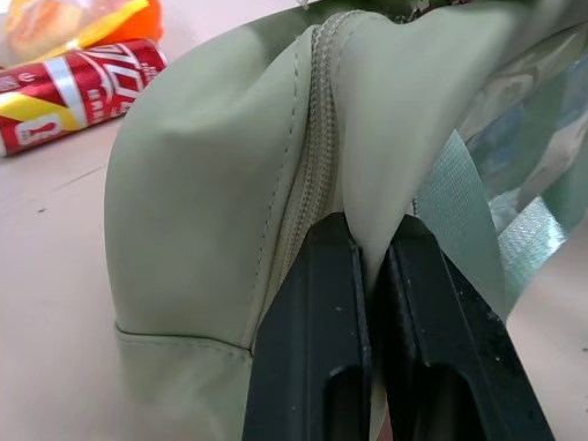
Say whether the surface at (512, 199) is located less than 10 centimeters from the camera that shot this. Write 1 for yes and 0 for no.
0
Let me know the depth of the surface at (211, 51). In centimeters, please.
The camera is 11.8 centimeters from the surface at (211, 51).
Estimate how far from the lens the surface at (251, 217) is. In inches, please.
It's about 4.4 inches away.
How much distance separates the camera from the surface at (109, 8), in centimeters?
I'd estimate 32.9 centimeters.
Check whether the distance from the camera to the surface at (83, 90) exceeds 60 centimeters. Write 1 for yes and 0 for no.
0
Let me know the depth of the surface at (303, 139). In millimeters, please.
Close to 100 millimeters.
